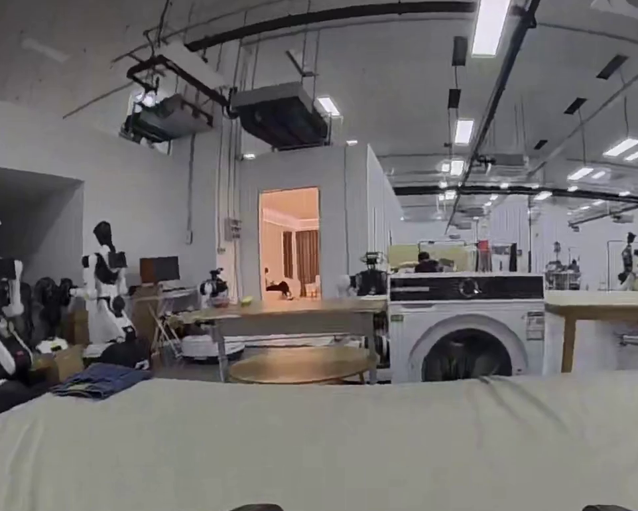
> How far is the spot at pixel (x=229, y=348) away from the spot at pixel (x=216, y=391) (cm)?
Approx. 306 cm.
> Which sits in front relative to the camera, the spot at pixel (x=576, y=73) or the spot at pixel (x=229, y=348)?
The spot at pixel (x=229, y=348).
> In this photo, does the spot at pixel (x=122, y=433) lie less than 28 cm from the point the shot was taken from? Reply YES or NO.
NO.
